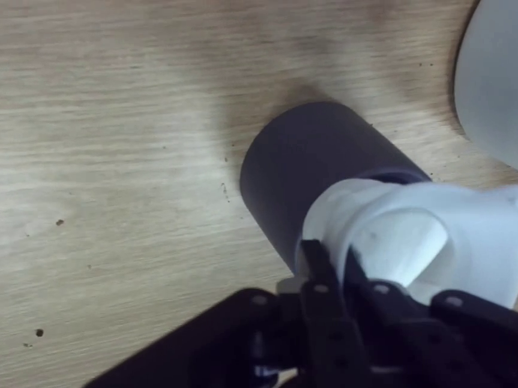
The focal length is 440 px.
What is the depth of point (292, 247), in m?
0.215
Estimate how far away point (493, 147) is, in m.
0.280
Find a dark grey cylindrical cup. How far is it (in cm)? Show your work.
Pixel: (317, 147)
Endpoints: (254, 218), (378, 131)
Span in the image = √((378 - 254)² + (218 - 131)²) = 151 px
True span ≈ 8.6 cm
Distance = focal length × true span / span in the image = 440 × 8.6 / 151 = 25.1 cm
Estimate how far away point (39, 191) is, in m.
0.247
